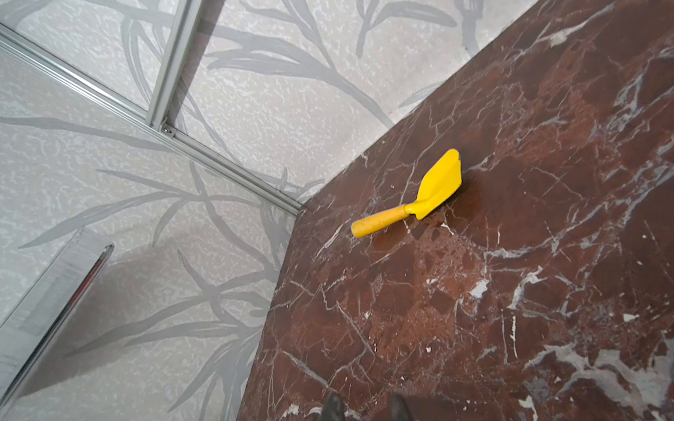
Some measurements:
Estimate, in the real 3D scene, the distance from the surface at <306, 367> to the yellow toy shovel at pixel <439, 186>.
33 cm

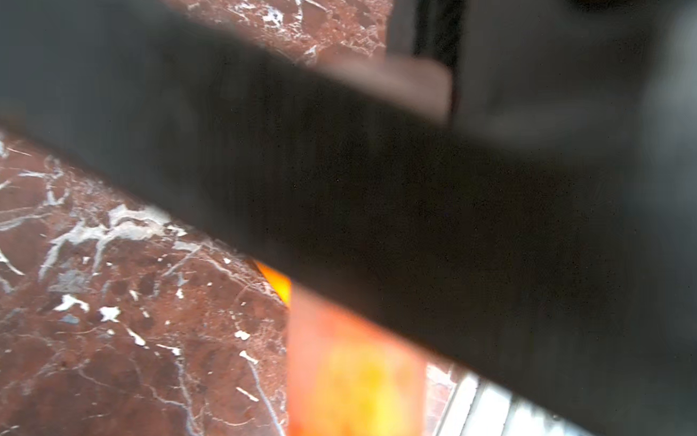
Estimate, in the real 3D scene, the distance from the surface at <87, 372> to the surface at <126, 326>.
3 cm

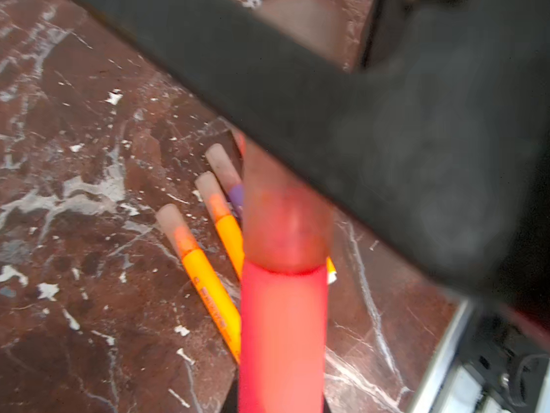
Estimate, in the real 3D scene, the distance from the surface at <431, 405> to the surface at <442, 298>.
8 cm

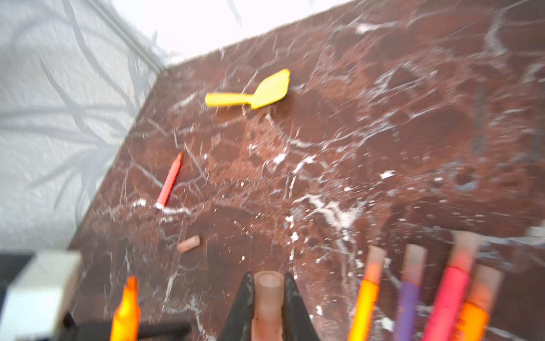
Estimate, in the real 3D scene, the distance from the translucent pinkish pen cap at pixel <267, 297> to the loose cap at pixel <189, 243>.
27 cm

